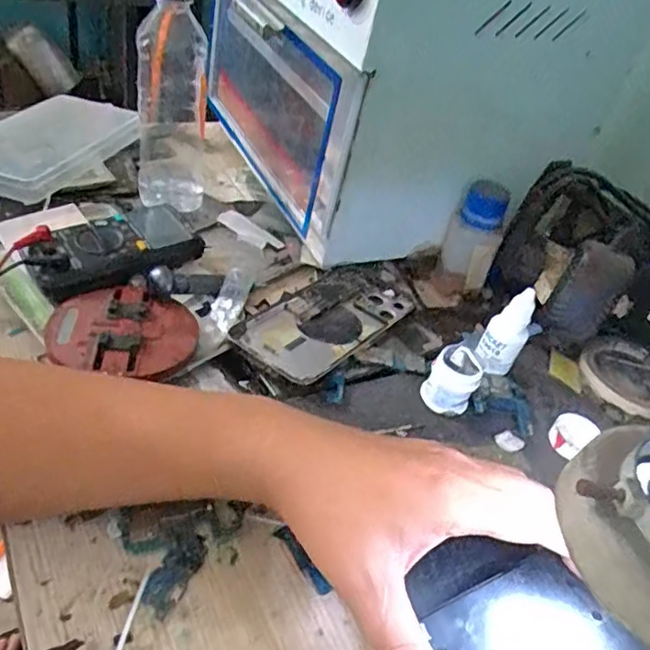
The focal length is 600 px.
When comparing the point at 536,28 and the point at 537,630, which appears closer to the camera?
the point at 537,630

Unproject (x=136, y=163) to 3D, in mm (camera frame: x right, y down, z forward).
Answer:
(-186, -160, 598)

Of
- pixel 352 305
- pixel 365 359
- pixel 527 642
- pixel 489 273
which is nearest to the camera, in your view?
pixel 527 642

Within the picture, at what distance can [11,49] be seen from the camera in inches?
72.68

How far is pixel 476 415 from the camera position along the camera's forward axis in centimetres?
42.5

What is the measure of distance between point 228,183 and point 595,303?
0.37m

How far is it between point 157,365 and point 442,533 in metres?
0.21

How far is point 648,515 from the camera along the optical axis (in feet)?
0.70

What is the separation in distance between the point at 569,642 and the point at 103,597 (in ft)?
0.77

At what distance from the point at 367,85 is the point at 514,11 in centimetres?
12.2

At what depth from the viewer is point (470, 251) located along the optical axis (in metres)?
0.54

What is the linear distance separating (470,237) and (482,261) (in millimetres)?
25

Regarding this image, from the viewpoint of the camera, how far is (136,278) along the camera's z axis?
0.45 m

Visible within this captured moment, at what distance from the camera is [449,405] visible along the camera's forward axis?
16.39 inches

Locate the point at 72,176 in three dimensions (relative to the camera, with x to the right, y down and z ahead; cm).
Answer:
(-22.3, -13.2, 53.4)

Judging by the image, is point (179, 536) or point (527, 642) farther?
point (179, 536)

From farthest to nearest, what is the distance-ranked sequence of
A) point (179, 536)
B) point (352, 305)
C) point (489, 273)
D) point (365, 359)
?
point (489, 273)
point (352, 305)
point (365, 359)
point (179, 536)

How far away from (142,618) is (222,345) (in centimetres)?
18.4

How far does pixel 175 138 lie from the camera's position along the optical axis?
66.5 centimetres

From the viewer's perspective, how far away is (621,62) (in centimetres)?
51.9

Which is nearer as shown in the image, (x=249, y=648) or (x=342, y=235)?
(x=249, y=648)

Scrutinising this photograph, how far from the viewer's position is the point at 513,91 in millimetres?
488

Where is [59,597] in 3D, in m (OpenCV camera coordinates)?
(-0.134, 0.138, 0.305)
